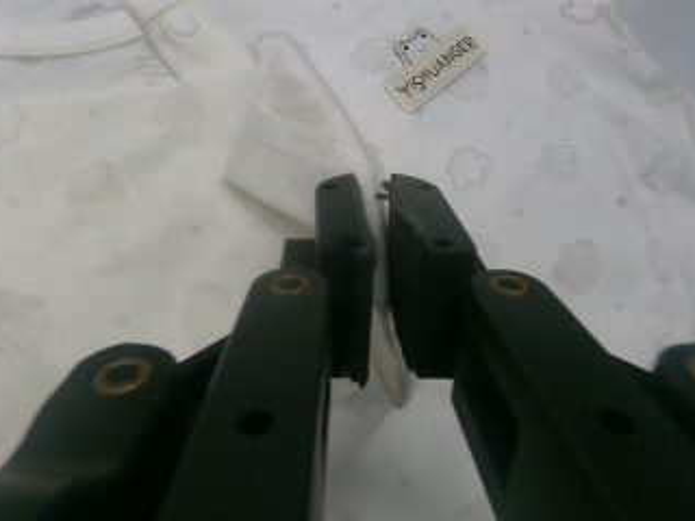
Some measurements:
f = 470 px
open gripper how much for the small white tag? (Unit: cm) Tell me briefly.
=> About 1.2 centimetres, judging by the image.
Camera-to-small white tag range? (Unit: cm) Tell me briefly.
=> 15.3 centimetres from the camera.
